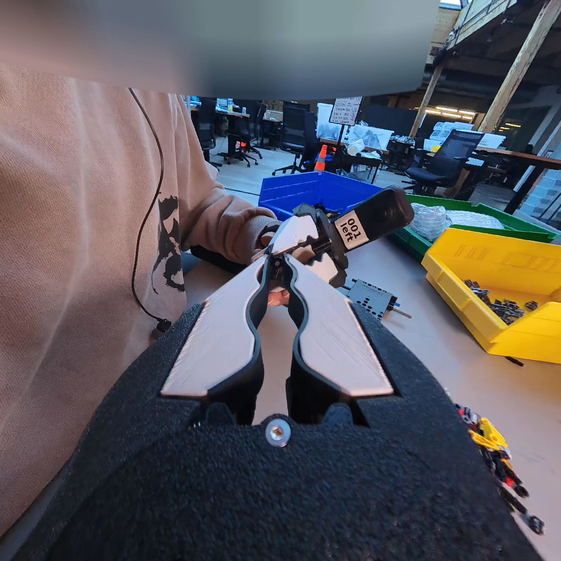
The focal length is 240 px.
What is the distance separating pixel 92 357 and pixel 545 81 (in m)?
8.36

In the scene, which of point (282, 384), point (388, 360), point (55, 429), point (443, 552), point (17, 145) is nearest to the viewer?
point (443, 552)

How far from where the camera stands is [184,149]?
310 mm

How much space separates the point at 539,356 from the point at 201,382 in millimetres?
448

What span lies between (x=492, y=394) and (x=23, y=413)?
1.365 feet

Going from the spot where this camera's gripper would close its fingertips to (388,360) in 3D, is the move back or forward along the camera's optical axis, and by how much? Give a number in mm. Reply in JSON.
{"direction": "back", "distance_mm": 81}

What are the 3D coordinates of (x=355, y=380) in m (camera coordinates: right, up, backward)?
(0.021, -0.028, -0.067)

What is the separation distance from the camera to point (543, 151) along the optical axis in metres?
4.66

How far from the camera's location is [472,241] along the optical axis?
431 mm

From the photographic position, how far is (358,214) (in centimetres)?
26.7

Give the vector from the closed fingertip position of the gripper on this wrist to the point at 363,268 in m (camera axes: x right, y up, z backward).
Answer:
(0.165, 0.010, -0.319)

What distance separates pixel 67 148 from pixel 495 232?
0.65 metres

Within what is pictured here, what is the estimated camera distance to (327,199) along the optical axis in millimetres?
738

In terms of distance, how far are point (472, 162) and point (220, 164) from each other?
3842 mm

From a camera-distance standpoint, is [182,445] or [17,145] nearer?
[182,445]

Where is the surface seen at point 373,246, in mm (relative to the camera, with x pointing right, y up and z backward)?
(225, 81, -566)

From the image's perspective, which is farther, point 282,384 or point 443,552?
point 282,384

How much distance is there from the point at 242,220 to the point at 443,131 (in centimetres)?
552.8

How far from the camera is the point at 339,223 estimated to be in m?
0.29

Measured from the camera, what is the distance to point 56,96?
0.469ft

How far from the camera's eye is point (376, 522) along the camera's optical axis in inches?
1.57

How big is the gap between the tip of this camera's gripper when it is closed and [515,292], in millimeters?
576

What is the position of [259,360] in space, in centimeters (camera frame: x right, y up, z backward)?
(-0.7, -2.6, -7.6)

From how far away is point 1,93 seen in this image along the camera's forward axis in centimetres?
12.1

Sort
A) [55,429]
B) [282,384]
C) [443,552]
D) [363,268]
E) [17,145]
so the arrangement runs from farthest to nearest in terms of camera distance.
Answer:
[363,268]
[282,384]
[55,429]
[17,145]
[443,552]

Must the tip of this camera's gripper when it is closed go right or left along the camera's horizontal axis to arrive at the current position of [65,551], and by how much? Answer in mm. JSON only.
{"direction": "left", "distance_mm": 34}

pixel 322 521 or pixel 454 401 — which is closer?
pixel 322 521
